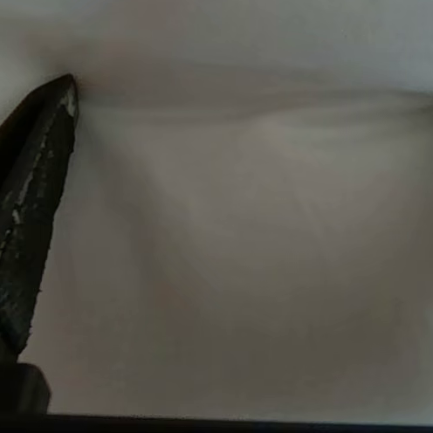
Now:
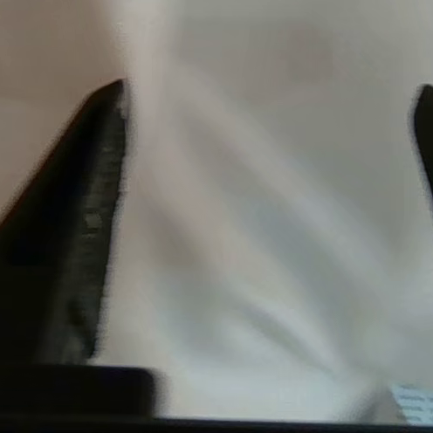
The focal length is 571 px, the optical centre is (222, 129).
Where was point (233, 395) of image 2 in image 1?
out of view
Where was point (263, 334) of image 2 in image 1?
out of view
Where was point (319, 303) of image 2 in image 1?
out of view
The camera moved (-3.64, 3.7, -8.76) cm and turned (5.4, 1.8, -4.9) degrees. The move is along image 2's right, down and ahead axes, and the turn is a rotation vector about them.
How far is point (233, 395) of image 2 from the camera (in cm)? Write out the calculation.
Match in image 1: out of view, so can't triangulate
Estimated depth ~ 17.2 cm
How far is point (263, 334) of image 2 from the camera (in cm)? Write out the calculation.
Match in image 1: out of view, so can't triangulate
Estimated depth ~ 16.5 cm
